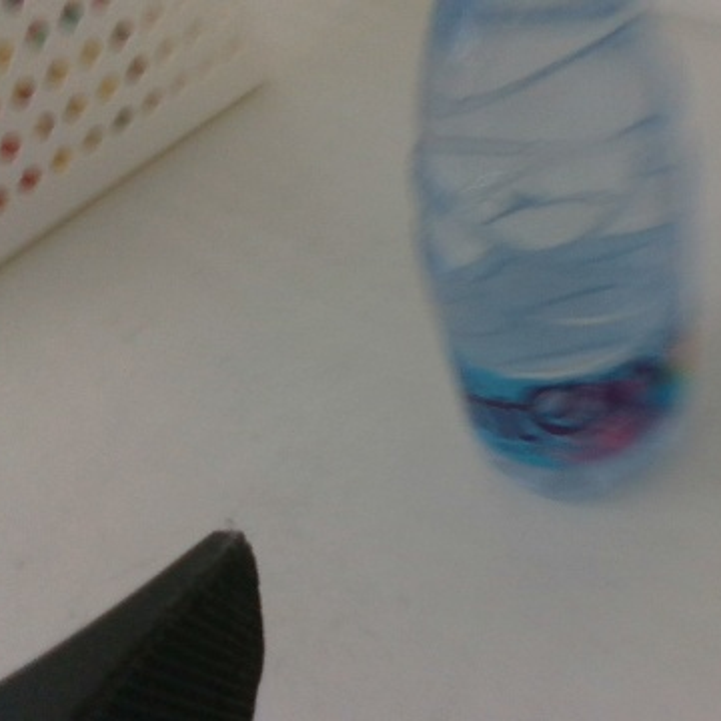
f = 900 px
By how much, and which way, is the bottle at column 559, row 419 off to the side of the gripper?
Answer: right by 1.1 centimetres
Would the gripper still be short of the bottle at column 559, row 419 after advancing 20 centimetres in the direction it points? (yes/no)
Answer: no
